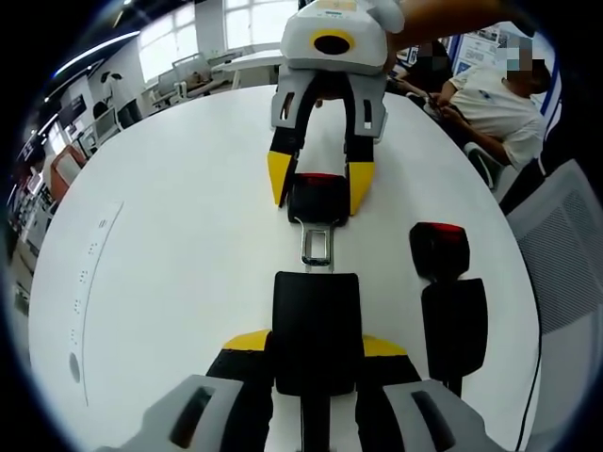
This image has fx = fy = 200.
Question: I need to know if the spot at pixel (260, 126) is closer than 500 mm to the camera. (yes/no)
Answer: yes

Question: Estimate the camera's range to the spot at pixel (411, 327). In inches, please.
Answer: 4.9 in

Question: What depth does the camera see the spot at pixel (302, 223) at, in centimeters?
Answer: 16.4 cm

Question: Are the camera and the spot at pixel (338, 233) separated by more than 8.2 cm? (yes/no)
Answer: yes

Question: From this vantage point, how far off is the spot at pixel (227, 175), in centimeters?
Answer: 20.5 cm

